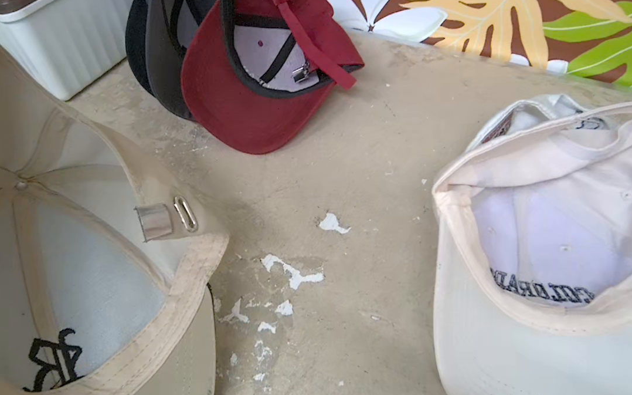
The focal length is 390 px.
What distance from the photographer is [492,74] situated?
1.810 feet

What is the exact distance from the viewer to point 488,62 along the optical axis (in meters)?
0.572

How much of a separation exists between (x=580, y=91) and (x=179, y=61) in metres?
0.482

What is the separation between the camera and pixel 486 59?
57.7 centimetres

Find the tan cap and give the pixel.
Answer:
[49,284]

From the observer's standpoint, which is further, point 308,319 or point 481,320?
point 308,319

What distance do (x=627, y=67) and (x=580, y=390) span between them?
1.401ft

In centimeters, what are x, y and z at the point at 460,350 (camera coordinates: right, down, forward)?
(9.7, 9.9, 28.3)

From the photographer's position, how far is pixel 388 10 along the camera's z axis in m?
0.636

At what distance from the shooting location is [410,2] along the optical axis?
61.2 cm

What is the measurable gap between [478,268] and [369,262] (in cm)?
10.1

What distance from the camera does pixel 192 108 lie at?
461mm

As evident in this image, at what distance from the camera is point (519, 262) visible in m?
0.363

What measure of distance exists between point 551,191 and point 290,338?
0.269 m

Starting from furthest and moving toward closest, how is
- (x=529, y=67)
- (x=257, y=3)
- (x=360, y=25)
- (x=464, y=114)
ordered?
(x=360, y=25) > (x=529, y=67) > (x=257, y=3) > (x=464, y=114)

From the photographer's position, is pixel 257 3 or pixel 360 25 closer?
pixel 257 3

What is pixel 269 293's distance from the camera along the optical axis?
1.179ft

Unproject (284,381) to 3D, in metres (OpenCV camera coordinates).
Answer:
(-0.027, 0.137, 0.312)
